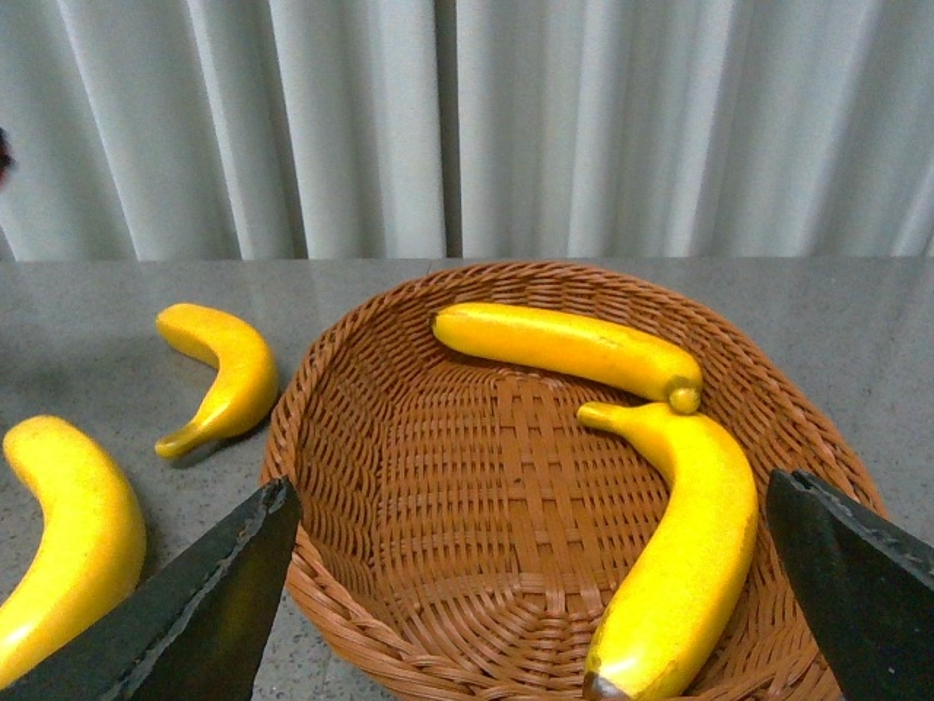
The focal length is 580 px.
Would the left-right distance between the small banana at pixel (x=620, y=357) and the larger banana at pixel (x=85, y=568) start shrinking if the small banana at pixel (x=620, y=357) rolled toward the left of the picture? yes
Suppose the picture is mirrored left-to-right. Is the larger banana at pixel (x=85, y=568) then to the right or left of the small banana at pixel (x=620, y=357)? right
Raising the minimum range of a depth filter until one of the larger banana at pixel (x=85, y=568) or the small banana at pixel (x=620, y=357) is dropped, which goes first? the larger banana
